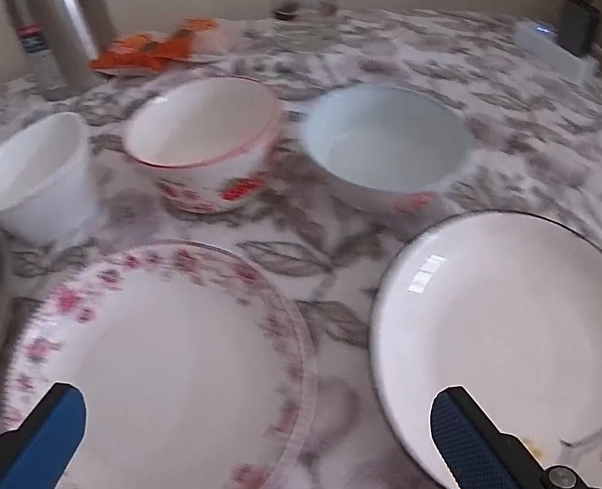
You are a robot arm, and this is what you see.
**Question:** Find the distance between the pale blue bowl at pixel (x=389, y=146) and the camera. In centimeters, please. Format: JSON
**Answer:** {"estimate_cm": 29.5}

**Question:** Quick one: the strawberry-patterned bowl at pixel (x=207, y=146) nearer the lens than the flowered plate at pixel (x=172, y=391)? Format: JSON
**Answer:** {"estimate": false}

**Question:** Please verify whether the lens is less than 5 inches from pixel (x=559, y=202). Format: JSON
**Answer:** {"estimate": false}

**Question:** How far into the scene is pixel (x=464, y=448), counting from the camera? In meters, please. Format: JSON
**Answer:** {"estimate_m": 0.083}

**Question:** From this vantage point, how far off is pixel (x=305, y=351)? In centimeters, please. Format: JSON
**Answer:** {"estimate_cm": 19.9}

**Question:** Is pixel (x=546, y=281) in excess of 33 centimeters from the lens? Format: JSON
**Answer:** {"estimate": false}

